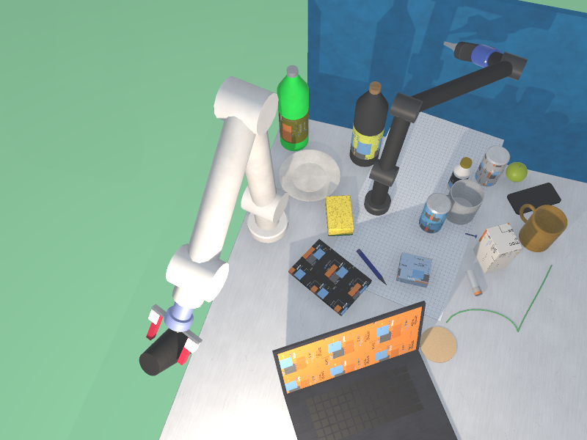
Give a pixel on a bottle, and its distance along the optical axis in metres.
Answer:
(461, 171), 1.546 metres

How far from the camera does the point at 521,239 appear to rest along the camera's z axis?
1.55 m

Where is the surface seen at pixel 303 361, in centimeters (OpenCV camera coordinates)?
(2.3, 32.1, 126.8)

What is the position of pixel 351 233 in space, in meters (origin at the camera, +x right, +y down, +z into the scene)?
(0.164, 0.038, 1.567)

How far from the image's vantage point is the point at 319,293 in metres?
1.48

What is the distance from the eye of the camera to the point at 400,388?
1.37 metres

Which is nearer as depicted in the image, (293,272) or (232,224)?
(293,272)

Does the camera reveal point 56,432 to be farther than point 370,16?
Yes

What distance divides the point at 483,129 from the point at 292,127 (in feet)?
2.65

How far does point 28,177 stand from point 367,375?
2.02 meters

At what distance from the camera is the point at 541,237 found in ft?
4.83

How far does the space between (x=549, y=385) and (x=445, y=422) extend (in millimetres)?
284

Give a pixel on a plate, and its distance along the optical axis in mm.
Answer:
(310, 175), 1670 mm

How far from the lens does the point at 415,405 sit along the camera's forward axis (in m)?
1.35

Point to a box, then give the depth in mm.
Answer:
[414,270], 1495 mm

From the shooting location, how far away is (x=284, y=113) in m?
1.57

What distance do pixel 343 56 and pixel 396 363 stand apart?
1.06m

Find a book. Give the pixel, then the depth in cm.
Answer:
[330,276], 150.6 cm

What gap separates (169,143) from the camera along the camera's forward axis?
2.74 meters

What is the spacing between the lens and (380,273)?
1.52 m

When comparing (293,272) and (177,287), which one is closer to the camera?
(177,287)
